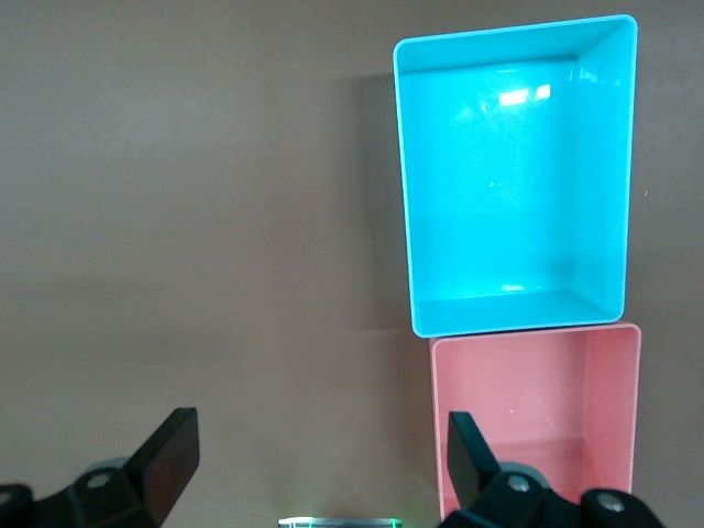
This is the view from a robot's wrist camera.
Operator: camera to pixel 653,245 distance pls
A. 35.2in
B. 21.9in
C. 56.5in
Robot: B
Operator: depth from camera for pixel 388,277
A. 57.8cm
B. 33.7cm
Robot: A
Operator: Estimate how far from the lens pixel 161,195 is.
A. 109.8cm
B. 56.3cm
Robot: B
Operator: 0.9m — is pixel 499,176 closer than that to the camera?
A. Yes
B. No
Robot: A
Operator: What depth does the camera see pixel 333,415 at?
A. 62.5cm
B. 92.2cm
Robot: A
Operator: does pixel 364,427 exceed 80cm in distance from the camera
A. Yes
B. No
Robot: B
